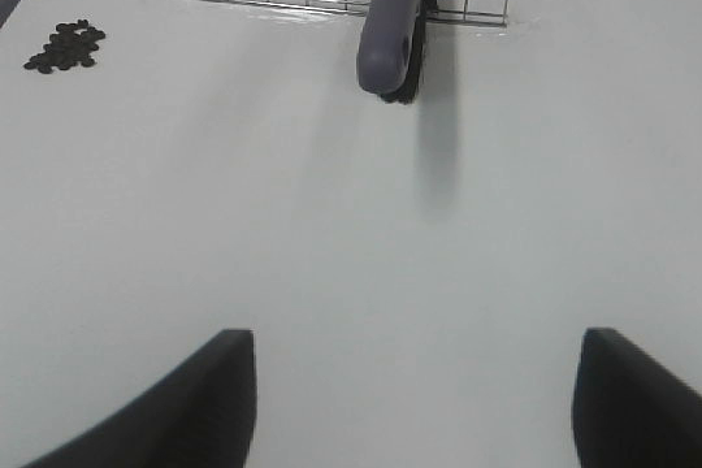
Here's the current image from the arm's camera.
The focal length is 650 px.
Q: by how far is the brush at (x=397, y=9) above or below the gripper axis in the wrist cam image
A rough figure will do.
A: 5 centimetres up.
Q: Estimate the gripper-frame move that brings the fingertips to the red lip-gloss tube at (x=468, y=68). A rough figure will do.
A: I can't answer that: there isn't a red lip-gloss tube in the photo.
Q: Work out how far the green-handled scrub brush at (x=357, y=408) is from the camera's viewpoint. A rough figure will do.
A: This image doesn't seem to have a green-handled scrub brush in it.
